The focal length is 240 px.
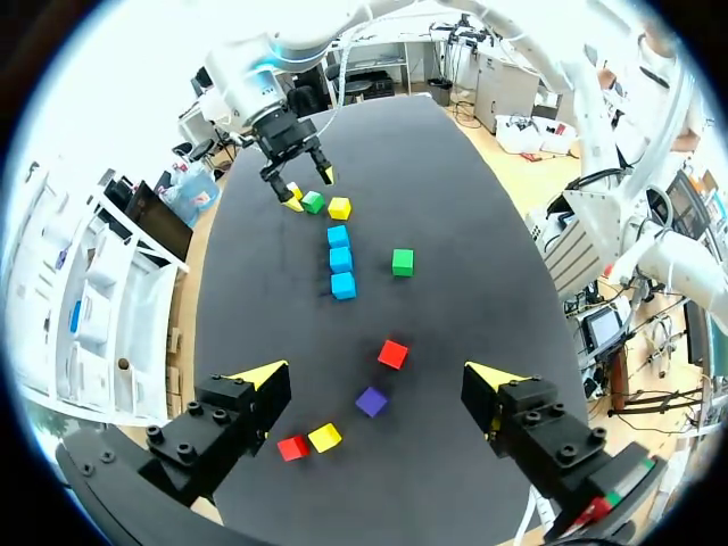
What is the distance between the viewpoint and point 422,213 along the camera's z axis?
16.70 inches

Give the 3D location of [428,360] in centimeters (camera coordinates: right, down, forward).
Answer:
(7.4, 11.4, 31.6)

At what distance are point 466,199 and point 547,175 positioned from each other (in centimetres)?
169.9

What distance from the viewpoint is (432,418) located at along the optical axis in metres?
0.28

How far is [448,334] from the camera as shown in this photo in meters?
0.33

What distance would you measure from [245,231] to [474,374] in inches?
20.59

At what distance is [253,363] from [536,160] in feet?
7.37

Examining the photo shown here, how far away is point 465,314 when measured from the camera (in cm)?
33.6

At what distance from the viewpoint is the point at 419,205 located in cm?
43.4

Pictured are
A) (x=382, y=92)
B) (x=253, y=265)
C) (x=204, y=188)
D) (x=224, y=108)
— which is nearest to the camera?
(x=253, y=265)

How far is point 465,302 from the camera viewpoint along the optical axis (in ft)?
1.13

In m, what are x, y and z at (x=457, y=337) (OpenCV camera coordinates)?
(0.119, 0.084, 0.324)

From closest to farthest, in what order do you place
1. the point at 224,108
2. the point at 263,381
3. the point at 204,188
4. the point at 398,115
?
the point at 263,381, the point at 398,115, the point at 224,108, the point at 204,188

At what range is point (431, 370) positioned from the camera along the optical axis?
310 mm

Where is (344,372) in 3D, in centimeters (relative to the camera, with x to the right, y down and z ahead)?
(-4.4, 13.5, 32.3)

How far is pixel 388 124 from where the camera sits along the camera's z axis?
1.886ft

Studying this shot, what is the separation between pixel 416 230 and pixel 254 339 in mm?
338

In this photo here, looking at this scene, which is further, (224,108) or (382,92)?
(382,92)

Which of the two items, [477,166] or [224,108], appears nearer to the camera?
[477,166]

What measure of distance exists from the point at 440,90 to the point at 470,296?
241.4 centimetres

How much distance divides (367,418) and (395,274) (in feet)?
0.72

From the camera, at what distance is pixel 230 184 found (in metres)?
0.57

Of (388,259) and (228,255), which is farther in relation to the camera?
(228,255)
